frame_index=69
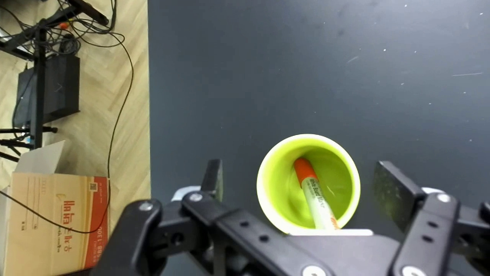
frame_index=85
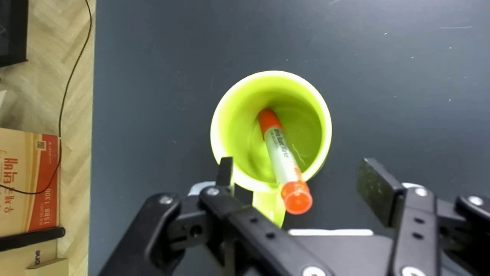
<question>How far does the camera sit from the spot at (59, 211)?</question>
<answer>128.6 cm</answer>
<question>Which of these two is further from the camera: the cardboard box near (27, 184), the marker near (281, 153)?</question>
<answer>the cardboard box</answer>
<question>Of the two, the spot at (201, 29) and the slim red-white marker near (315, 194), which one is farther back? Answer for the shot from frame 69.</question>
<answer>the spot at (201, 29)</answer>
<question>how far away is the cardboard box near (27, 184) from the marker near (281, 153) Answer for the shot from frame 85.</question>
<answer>135.6 cm</answer>
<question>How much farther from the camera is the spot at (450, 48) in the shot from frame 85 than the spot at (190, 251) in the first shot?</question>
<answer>14.1 cm</answer>
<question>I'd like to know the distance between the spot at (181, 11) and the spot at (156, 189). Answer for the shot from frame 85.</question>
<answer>21.5 cm</answer>
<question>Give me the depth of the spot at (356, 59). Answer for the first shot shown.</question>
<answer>33.4 cm</answer>
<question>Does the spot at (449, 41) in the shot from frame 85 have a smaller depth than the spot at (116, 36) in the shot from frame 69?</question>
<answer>yes</answer>
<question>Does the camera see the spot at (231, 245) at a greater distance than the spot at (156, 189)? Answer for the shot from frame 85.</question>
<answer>no</answer>
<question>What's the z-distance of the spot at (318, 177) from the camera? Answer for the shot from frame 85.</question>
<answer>27.7 cm</answer>
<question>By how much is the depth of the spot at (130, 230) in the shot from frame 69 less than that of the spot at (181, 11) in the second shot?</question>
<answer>25.0 cm</answer>
